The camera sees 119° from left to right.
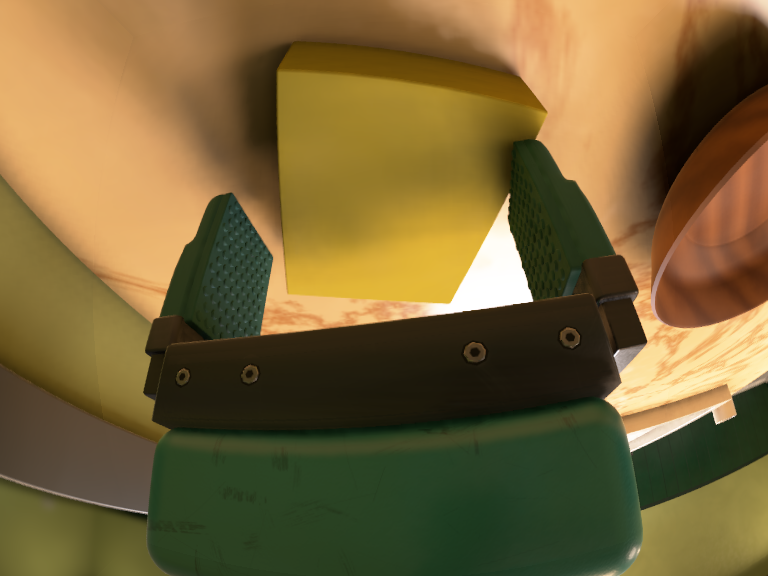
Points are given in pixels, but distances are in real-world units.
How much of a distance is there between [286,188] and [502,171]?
0.239 feet

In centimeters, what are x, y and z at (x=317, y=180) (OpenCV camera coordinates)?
(-2.2, -3.5, 11.7)

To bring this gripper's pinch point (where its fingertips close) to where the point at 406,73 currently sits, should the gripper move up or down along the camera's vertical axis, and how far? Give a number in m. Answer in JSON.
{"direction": "up", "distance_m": 0.031}

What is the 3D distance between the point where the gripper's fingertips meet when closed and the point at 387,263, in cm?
3.3

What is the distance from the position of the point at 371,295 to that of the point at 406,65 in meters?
0.105

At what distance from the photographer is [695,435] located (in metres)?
2.499

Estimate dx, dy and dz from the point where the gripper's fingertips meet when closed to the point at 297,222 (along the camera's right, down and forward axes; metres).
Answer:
(-0.029, 0.006, 0.005)

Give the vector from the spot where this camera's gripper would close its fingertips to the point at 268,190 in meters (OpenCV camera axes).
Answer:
(-0.048, -0.013, 0.026)

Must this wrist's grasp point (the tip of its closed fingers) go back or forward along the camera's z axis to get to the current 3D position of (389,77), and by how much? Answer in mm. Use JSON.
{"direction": "back", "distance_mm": 39}

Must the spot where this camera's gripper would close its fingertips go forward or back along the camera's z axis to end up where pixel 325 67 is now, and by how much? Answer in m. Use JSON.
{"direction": "back", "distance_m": 0.040}

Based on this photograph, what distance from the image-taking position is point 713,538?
1.878 meters

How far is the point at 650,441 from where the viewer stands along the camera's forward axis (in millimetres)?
894

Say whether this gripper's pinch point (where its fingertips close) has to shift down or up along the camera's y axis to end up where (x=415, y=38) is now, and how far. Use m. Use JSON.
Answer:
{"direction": "up", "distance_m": 0.052}

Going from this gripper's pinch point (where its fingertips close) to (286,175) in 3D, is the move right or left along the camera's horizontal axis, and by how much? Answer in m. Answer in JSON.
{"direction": "left", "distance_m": 0.029}

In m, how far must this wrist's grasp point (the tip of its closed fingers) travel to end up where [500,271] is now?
0.109

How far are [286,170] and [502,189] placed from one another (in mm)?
74

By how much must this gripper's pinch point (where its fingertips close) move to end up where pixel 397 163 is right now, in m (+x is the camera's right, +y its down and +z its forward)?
(0.007, -0.010, -0.015)

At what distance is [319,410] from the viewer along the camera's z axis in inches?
2.45

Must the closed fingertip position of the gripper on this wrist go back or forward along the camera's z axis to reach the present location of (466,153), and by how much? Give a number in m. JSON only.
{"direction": "back", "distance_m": 0.018}

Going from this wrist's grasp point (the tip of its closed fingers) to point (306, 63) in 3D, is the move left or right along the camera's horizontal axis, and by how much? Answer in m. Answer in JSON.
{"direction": "left", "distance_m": 0.019}
